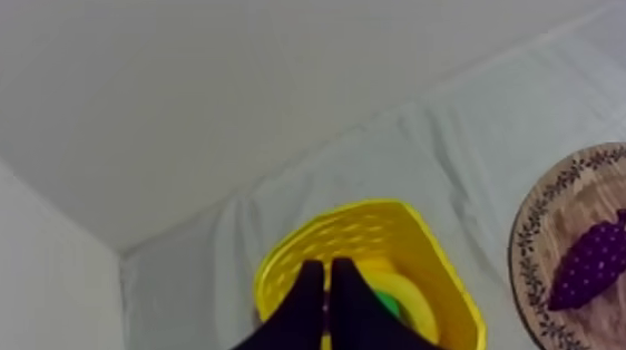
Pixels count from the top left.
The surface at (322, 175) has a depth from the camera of 26.0 inches.
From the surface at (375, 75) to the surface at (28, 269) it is 22.8 inches.
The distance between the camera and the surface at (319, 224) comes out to 18.9 inches.
